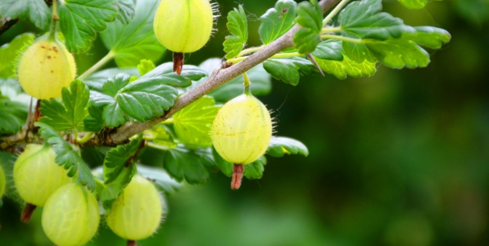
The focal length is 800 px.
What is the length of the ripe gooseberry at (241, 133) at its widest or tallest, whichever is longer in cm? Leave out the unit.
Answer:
3
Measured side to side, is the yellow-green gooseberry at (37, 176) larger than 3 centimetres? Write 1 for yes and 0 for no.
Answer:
0
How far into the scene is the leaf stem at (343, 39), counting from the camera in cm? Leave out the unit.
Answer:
21
